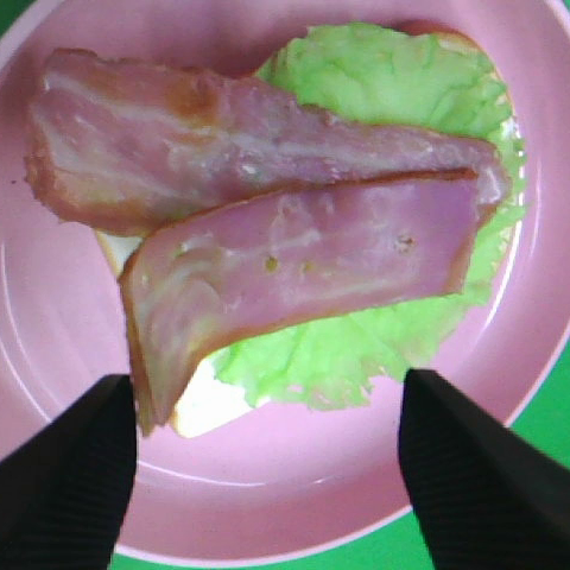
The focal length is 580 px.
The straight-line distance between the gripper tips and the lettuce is 0.092 meters.
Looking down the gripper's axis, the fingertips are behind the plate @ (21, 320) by 0.050 meters.
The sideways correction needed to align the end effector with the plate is 0.069 meters left.
